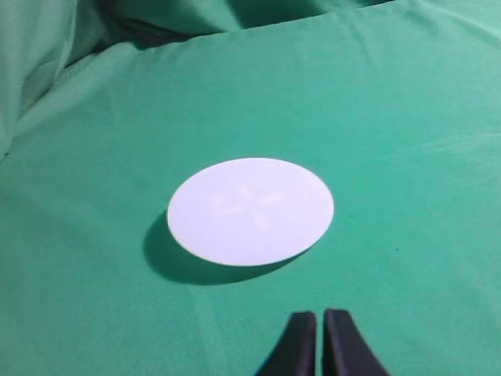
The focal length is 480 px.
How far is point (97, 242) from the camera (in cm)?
35.1
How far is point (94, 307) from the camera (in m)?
0.303
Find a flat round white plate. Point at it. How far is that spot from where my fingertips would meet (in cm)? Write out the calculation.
Where the fingertips would meet: pixel (321, 347), depth: about 12.0 cm
Flat round white plate: pixel (250, 211), depth: about 34.6 cm
Ahead = object depth - fingertip depth = 34.6 - 12.0 = 22.6 cm
Right of the fingertips: about -4.7 cm
Down from the fingertips: about -3.7 cm
Straight-line distance = sqrt(ahead^2 + right^2 + down^2) = sqrt(22.6^2 + (-4.7)^2 + (-3.7)^2) = 23.4 cm
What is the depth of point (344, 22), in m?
0.639
